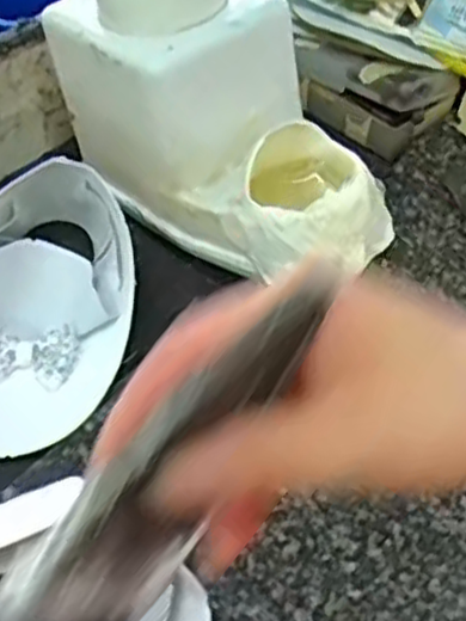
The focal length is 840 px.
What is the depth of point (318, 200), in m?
0.464
